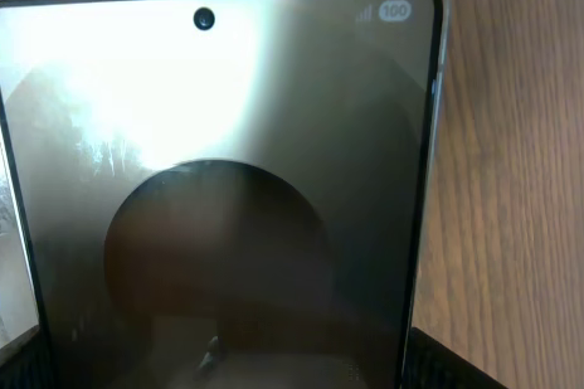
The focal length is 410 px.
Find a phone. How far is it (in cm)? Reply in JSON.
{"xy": [217, 110], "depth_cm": 6.7}
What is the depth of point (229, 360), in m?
0.082
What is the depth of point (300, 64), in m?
0.065
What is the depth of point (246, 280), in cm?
7.7
